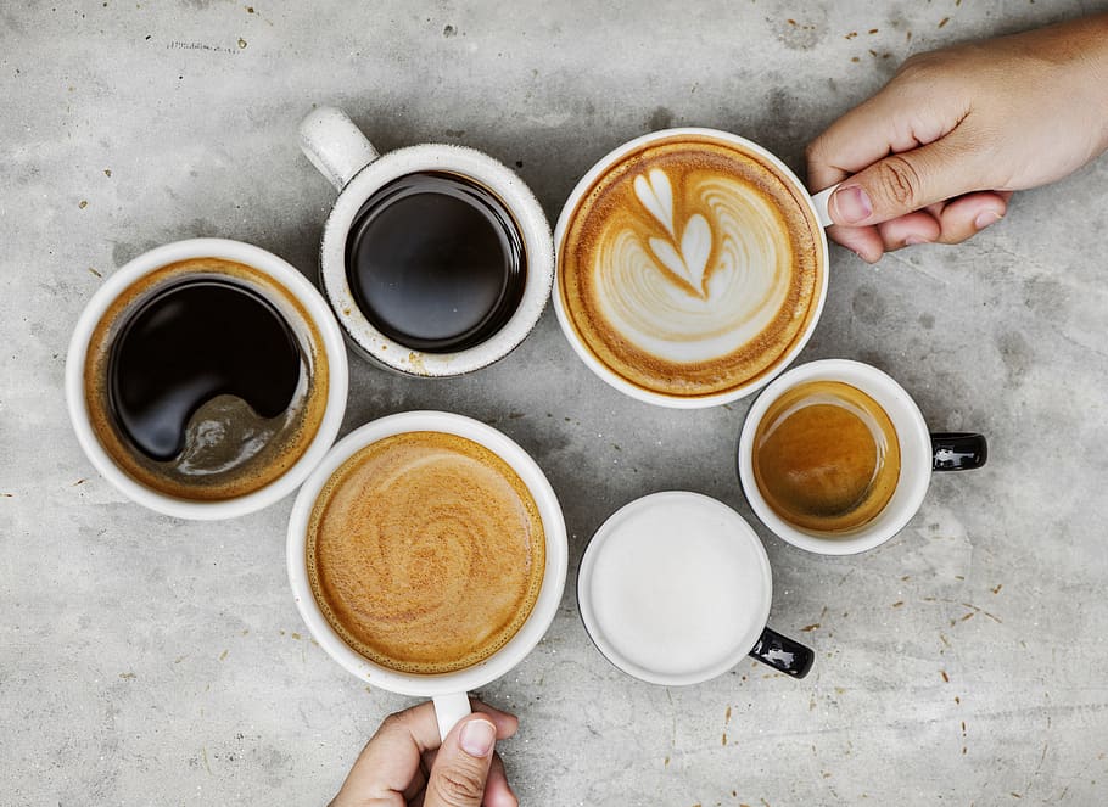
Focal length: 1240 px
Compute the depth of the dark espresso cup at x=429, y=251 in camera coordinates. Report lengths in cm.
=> Somewhere near 43.8 centimetres.
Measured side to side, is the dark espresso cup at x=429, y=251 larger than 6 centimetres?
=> Yes
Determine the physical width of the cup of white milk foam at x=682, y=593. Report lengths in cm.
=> About 7.0 centimetres across.
